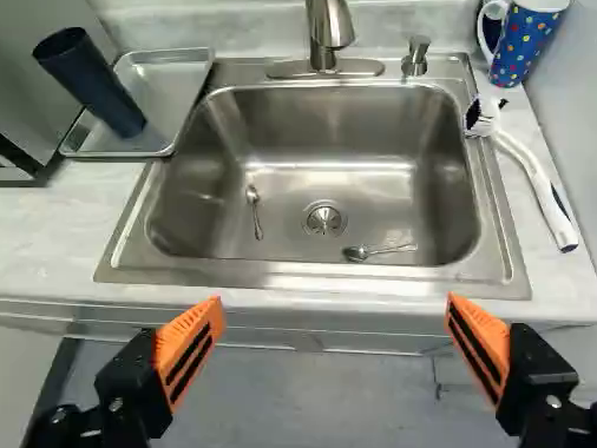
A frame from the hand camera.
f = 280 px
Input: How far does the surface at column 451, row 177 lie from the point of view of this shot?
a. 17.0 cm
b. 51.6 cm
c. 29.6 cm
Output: b.
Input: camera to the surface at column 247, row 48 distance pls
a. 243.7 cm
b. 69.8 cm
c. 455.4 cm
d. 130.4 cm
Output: b.
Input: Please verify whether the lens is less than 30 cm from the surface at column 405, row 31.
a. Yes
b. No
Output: b.
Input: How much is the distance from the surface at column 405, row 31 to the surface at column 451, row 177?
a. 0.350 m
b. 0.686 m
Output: a.
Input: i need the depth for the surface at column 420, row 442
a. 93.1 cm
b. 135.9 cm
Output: a.
